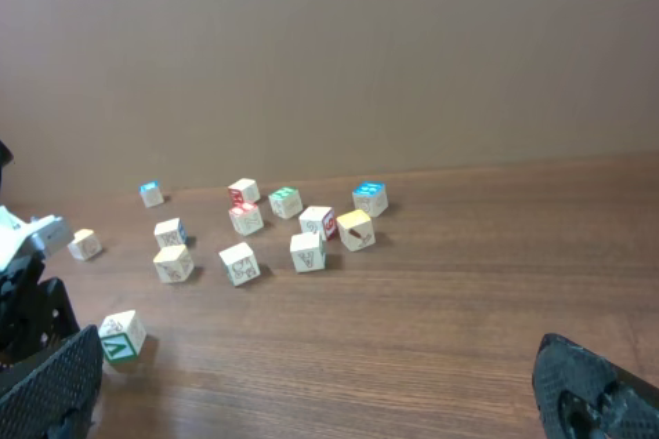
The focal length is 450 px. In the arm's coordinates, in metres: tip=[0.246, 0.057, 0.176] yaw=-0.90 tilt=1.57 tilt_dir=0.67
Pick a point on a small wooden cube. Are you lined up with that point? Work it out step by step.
Small wooden cube: pixel (355, 221)
Going straight down, the gripper lands: below the image
Error right in the image ≈ 0.003 m
Error up in the image ≈ 0.343 m
Image right, in the arm's axes = (cos(yaw), sin(yaw)) = (cos(-0.90), sin(-0.90)) = (0.622, -0.783)
Image up, in the arm's axes = (-sin(yaw), cos(yaw)) = (0.783, 0.622)
Move = error right · image right + error up · image up = 0.003 · (0.622, -0.783) + 0.343 · (0.783, 0.622) = (0.270, 0.211) m
New position = tip + move = (0.246, 0.057) + (0.270, 0.211) = (0.516, 0.268) m
Length of the move = √(0.270² + 0.211²) = 0.343 m
Lined up (within 0.02 m)? 0.343 ≥ 0.02, so no
